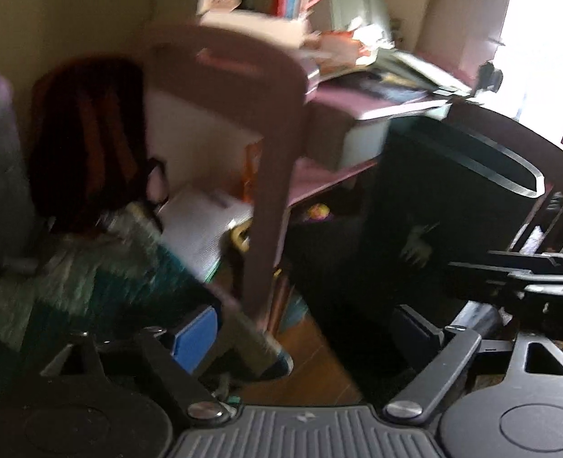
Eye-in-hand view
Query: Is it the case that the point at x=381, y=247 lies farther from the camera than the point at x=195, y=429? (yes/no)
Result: yes
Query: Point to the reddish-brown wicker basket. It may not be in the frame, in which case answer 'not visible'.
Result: not visible
